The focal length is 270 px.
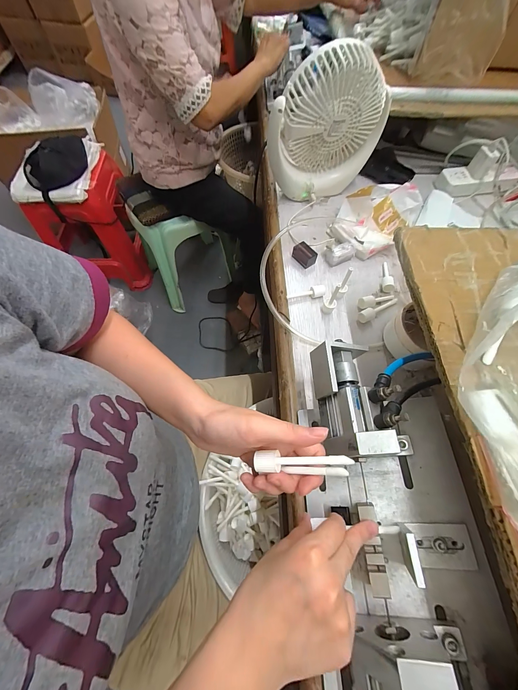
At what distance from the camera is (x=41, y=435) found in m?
0.170

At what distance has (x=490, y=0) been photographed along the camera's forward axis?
42.7cm

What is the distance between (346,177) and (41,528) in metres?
0.653

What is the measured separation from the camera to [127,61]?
0.593 metres

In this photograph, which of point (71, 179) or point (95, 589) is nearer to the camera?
point (95, 589)

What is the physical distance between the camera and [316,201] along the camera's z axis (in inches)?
21.75

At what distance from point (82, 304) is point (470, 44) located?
740 mm

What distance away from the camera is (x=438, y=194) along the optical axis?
55.3 centimetres

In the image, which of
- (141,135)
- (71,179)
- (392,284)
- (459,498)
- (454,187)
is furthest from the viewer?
(71,179)

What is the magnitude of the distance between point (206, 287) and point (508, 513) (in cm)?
131.3

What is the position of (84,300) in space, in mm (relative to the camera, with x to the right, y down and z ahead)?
(-159, -40, 251)

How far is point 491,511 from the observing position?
20.0 centimetres

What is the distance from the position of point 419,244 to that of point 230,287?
1007mm

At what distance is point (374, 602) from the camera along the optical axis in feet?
0.866

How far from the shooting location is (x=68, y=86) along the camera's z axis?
113.9 centimetres

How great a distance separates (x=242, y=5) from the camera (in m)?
0.684

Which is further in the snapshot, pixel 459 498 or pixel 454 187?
pixel 454 187

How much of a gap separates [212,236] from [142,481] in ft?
4.701

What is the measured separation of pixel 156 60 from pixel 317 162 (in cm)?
37.6

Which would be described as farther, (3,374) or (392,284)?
(392,284)

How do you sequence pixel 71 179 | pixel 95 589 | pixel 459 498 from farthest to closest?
pixel 71 179 → pixel 459 498 → pixel 95 589

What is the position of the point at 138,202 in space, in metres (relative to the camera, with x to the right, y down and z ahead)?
(-0.402, -0.476, 0.916)

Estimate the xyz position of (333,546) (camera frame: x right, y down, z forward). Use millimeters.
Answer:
(58, 155, 212)
